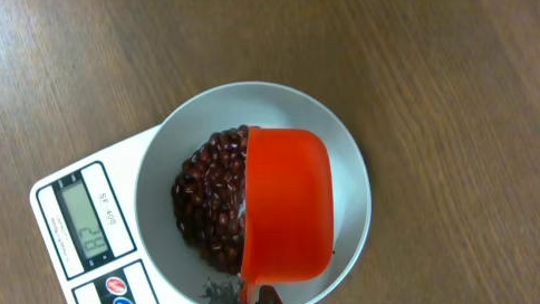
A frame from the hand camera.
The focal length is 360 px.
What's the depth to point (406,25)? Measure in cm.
29.4 centimetres.
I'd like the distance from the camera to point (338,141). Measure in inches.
9.3 inches.
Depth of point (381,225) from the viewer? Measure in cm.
26.8 centimetres.
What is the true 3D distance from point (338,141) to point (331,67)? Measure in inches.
3.0 inches.
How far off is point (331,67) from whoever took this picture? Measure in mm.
286 millimetres.
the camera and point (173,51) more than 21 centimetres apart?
Yes.
